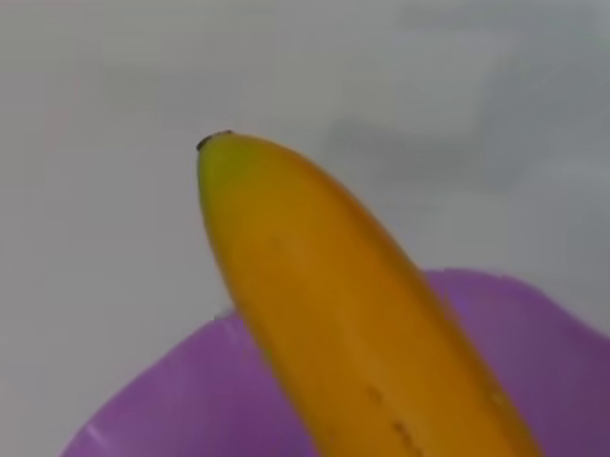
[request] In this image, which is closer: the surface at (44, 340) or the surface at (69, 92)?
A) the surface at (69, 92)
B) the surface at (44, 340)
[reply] B) the surface at (44, 340)
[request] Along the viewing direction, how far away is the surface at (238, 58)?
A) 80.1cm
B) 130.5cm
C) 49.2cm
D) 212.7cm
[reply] C) 49.2cm
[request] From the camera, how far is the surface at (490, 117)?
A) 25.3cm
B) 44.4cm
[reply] B) 44.4cm
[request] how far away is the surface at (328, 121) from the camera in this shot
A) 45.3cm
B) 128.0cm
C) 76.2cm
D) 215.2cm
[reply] A) 45.3cm
